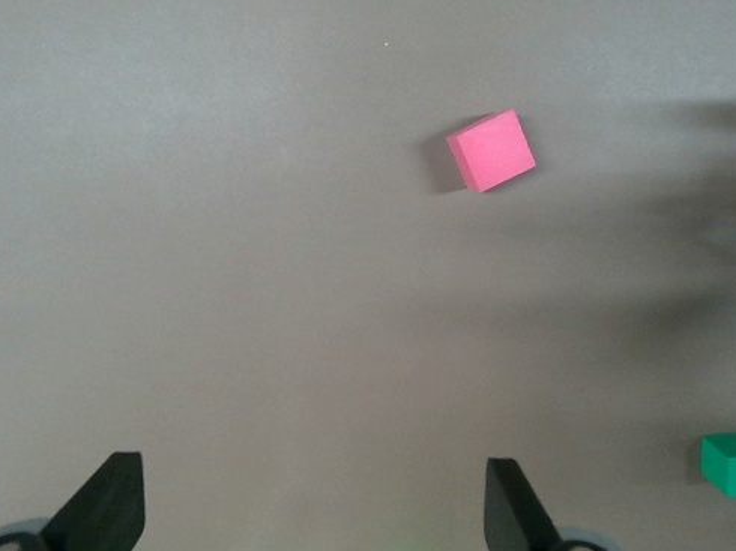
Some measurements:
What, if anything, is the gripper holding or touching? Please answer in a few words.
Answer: Nothing at all
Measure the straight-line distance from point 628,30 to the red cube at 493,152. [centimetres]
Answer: 19.4 centimeters
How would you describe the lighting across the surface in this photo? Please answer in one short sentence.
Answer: The lighting is soft and uneven, with dark shadows on the right side.
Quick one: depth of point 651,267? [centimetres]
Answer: 64.4 centimeters
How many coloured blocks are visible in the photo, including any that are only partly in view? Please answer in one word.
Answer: Two
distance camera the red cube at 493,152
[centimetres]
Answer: 56.2 centimeters
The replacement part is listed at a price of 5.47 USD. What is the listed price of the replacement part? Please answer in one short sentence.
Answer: The listed price of the replacement part is 5.47 USD.
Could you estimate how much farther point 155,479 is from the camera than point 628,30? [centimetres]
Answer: 9.6 centimeters
